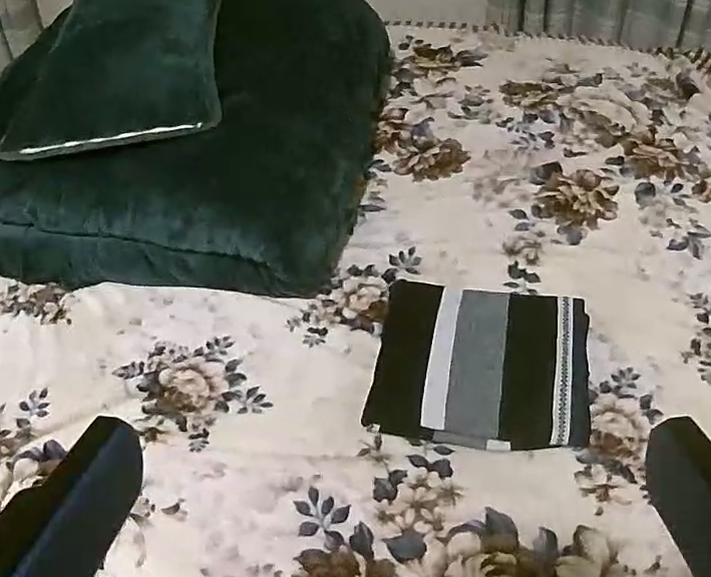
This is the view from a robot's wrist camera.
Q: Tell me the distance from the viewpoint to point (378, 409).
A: 74.6 cm
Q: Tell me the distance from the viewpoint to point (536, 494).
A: 67.7 cm
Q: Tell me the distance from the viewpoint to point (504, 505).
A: 67.3 cm
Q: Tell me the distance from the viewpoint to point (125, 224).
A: 88.5 cm
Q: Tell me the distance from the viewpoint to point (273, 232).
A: 84.0 cm
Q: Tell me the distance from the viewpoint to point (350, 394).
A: 78.1 cm
